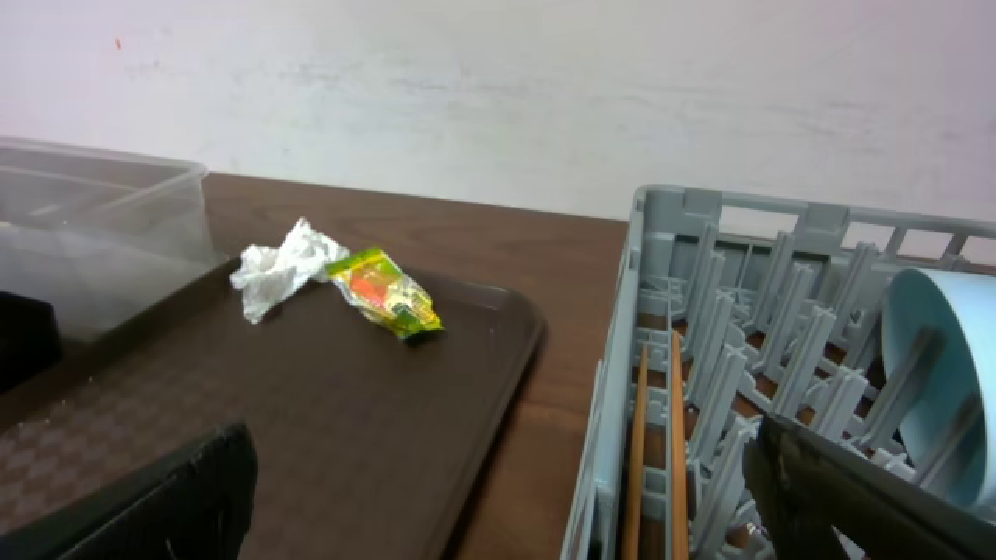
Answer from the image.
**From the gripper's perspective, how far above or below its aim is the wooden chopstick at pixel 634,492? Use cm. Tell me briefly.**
13.8 centimetres down relative to the gripper axis.

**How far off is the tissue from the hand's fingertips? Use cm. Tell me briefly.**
38.5 centimetres in a straight line.

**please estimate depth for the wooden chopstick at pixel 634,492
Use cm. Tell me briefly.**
I'd say 26.0 centimetres.

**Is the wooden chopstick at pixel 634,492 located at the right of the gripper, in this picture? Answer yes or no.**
Yes

